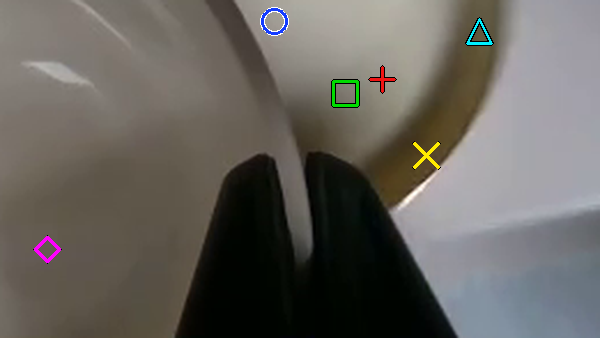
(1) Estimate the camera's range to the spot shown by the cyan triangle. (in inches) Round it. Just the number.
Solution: 10
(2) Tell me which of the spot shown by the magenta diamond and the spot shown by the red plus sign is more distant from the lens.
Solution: spot shown by the red plus sign
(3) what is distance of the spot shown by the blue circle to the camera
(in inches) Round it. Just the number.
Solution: 11
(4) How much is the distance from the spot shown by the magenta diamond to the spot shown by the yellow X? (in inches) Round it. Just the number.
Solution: 5
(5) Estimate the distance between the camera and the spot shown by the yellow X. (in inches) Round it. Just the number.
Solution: 10
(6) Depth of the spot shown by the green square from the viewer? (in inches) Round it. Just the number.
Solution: 11
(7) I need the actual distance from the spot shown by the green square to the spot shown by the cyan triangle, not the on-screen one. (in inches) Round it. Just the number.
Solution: 2
